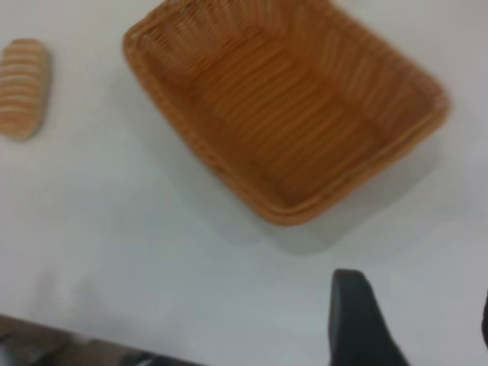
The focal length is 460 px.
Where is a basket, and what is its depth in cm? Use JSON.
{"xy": [287, 107], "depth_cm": 51.2}
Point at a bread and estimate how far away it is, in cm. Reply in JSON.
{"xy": [22, 88], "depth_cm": 58.9}
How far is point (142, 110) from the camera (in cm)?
56.5
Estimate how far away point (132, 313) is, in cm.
46.5
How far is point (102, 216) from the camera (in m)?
0.517
